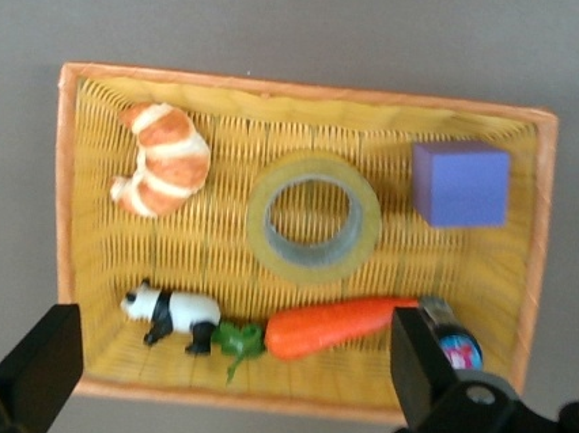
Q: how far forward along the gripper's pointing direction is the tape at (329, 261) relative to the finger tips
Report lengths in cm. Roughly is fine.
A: ~29 centimetres
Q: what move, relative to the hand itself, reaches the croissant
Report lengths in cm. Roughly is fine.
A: 7 centimetres to the left, 2 centimetres up and 27 centimetres forward
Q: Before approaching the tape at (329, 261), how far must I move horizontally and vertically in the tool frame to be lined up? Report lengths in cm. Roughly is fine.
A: 6 centimetres to the right and 7 centimetres down
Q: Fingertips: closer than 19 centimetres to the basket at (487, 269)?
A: No
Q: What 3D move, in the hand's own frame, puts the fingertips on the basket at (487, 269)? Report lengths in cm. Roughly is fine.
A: 21 centimetres to the right, 8 centimetres down and 31 centimetres forward
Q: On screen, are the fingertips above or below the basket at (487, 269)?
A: Below
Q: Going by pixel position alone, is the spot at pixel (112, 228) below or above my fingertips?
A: Above
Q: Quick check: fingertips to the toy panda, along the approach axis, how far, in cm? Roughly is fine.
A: ~30 centimetres
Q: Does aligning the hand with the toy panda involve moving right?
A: No
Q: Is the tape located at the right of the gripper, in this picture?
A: Yes
